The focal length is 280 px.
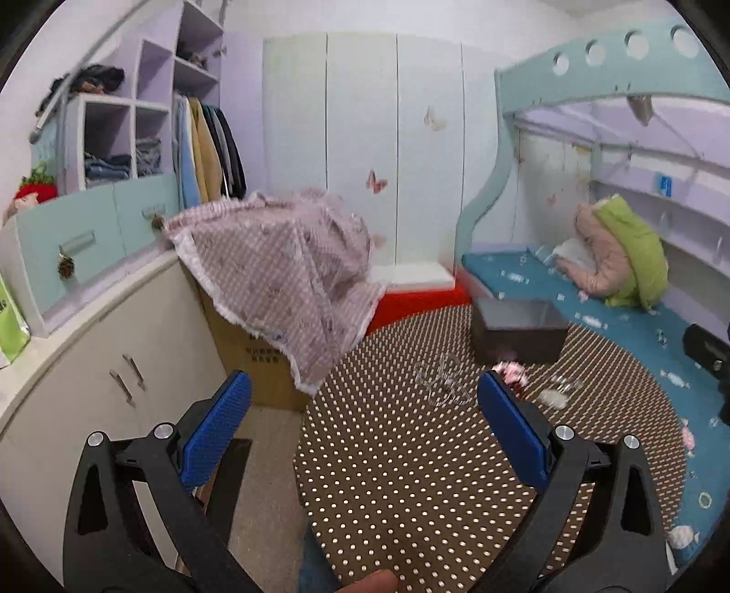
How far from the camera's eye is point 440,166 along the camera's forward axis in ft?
4.79

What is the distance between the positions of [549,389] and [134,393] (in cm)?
90.1

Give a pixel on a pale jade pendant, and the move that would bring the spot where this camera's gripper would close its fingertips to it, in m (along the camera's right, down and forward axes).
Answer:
[553,398], offset (0.250, 0.104, 0.160)

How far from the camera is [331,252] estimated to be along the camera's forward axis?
3.448 ft

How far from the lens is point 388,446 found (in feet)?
0.88

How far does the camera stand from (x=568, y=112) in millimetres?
930

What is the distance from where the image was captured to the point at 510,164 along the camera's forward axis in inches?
56.53

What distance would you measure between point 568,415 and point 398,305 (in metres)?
1.16

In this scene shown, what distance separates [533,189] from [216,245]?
5.981 feet

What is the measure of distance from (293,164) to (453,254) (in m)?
1.10

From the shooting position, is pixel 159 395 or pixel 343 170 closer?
pixel 159 395

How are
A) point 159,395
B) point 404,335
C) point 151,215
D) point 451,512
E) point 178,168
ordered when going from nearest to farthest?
point 451,512 < point 404,335 < point 159,395 < point 151,215 < point 178,168

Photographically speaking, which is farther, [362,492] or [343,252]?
[343,252]

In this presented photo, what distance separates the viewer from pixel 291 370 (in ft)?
3.48

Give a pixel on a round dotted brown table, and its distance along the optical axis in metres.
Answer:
(402, 456), 0.258 metres

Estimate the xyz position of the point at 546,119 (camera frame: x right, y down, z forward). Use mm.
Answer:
(1171, -1128, 1259)

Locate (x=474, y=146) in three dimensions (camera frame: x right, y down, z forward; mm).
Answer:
(648, -877, 1407)

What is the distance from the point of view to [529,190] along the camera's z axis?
1.52 metres

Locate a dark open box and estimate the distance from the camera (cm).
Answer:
(518, 331), 34.7 cm

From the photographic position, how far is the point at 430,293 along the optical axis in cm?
140.8

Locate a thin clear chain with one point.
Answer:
[445,381]
